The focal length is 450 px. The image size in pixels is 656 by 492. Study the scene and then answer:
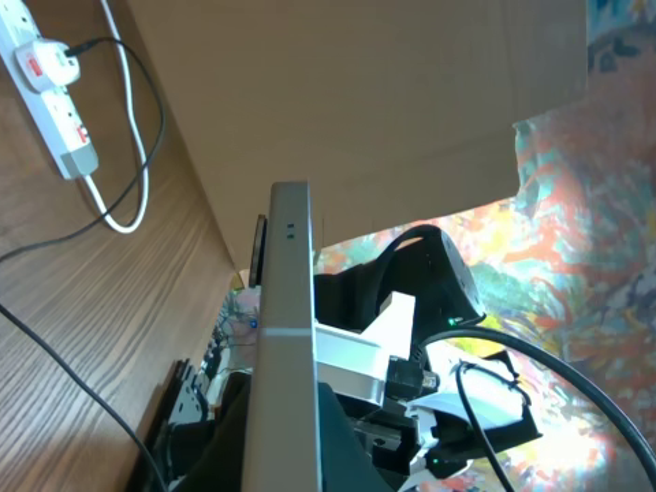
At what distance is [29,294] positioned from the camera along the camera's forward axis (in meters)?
0.41

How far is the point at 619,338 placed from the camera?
2.93 m

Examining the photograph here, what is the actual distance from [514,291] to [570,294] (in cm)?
33.5

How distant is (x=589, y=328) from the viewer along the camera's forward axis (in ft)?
9.54

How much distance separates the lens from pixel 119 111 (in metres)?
0.67

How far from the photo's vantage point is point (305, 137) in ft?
2.98

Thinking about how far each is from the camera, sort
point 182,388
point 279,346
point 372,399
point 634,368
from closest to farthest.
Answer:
1. point 279,346
2. point 372,399
3. point 182,388
4. point 634,368

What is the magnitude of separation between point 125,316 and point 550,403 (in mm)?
3236

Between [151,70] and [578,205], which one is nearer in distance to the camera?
[151,70]

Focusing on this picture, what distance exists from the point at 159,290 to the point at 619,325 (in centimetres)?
307.2

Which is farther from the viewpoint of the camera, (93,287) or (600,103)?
(600,103)

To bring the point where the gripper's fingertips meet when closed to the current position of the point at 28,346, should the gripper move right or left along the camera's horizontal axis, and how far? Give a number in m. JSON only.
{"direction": "left", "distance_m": 0.275}

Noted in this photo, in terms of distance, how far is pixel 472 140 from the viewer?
924mm

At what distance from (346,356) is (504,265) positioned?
9.062ft

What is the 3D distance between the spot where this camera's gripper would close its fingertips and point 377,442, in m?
0.15

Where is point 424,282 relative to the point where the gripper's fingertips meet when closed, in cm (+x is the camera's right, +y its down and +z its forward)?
(6.4, -1.3, 16.4)

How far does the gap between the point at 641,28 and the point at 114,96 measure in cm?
250.4

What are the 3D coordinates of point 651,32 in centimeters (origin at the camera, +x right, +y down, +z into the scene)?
(151.7, -100.9, 221.5)

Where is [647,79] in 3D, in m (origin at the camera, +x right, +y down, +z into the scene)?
(1.560, -0.816, 2.303)

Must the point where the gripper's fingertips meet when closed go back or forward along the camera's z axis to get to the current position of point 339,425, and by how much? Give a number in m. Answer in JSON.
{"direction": "back", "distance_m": 0.022}

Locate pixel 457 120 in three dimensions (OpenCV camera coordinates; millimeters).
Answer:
(254, -248, 904)

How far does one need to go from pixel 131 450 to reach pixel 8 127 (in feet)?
1.28

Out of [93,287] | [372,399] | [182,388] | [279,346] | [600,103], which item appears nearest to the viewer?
[279,346]

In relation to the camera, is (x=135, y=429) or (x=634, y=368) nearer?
(x=135, y=429)

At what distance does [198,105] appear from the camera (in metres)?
0.87

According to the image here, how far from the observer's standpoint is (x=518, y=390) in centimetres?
46.9

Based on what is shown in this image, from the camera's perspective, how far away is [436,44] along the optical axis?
2.758ft
